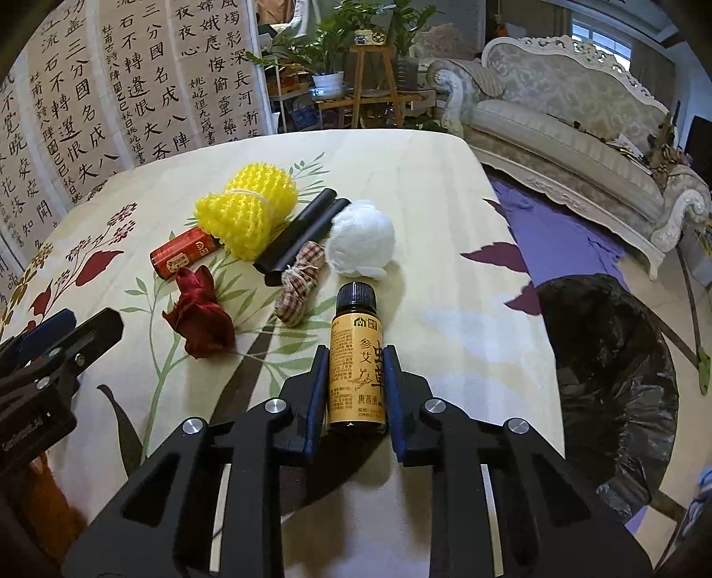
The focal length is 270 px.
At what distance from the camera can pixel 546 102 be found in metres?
1.220

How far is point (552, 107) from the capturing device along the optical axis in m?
1.210

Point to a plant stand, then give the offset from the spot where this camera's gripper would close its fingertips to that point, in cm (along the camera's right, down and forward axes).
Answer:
(358, 83), offset (0.6, -97.7, 88.5)

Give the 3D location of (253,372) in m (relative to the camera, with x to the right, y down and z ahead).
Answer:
(-0.052, 0.043, 0.126)

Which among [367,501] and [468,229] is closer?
[367,501]

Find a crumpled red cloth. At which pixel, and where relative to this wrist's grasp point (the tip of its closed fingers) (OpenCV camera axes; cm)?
(199, 320), offset (-7.4, -2.1, -1.7)

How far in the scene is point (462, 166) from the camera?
10.03 inches

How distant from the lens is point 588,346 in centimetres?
25.1

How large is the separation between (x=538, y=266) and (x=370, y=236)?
111.2cm

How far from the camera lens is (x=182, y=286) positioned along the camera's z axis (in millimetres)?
139

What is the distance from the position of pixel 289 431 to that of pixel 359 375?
0.038 metres

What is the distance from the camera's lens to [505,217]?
0.195 metres

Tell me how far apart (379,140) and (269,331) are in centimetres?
27.7

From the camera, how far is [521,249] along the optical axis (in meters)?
1.034

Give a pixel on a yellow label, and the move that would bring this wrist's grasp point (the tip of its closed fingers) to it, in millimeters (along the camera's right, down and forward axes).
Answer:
(357,364), offset (-1, -6, -25)

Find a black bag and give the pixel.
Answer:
(609, 377)

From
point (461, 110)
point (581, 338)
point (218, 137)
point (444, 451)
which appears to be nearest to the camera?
point (444, 451)

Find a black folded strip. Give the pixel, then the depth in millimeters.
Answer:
(302, 236), 179 millimeters

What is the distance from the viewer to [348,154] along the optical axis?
11.20 inches

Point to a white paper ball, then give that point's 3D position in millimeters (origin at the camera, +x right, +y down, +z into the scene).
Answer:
(361,242), at (2, -22, 139)

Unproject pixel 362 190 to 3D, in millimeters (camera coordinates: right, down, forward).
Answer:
(5, -84, 227)

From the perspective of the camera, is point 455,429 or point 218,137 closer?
point 455,429

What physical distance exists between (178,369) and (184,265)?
0.084m
